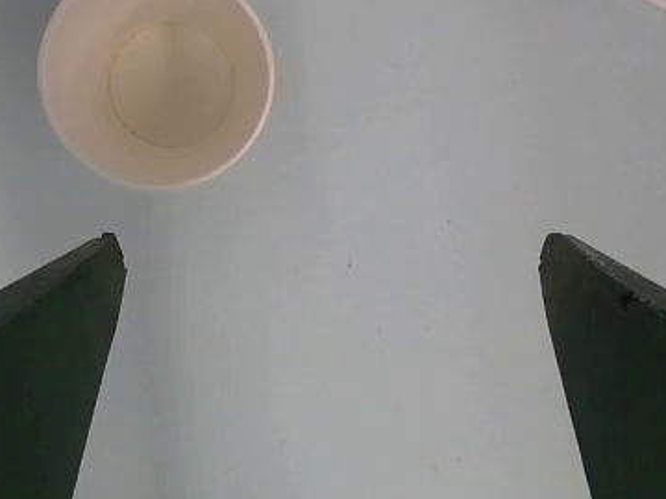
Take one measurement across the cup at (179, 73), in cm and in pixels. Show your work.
True size ≈ 8.6 cm
Edge pixels: (39, 73), (272, 73)
Size in the image = 272 − 39 = 233 px
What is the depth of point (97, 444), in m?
0.366
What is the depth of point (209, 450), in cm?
37.6
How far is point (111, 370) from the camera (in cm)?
36.5
